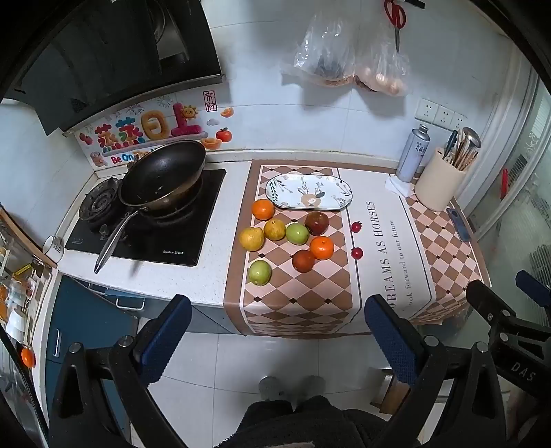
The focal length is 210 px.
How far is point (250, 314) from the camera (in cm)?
49.9
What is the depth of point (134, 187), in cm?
59.4
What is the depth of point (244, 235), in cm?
53.0
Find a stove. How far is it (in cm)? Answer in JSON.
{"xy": [171, 237], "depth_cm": 58.8}
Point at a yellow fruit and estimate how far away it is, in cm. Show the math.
Pixel: (251, 237)
Opposite edges: (239, 239), (264, 239)
Apparent size = 264 - 239 = 25 px
Actual size ≈ 6.3 cm
Depth = focal length × actual size / apparent size = 210 × 6.3 / 25 = 52.9 cm
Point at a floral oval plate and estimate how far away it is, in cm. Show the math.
Pixel: (318, 192)
Opposite edges: (265, 189), (351, 193)
Apparent size = √((351 - 265)² + (193 - 189)²) = 86 px
Actual size ≈ 28.1 cm
Depth = focal length × actual size / apparent size = 210 × 28.1 / 86 = 68.6 cm
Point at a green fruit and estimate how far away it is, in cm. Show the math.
Pixel: (259, 273)
Opposite edges: (255, 284), (263, 260)
Apparent size = √((263 - 255)² + (284 - 260)²) = 25 px
Actual size ≈ 5.9 cm
Depth = focal length × actual size / apparent size = 210 × 5.9 / 25 = 49.6 cm
